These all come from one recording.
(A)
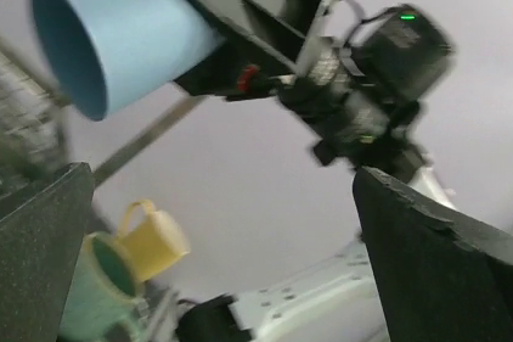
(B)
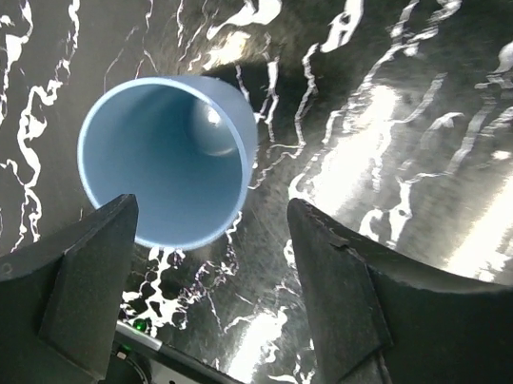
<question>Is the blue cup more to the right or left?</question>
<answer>left</answer>
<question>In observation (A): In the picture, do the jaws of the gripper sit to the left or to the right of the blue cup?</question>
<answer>right</answer>
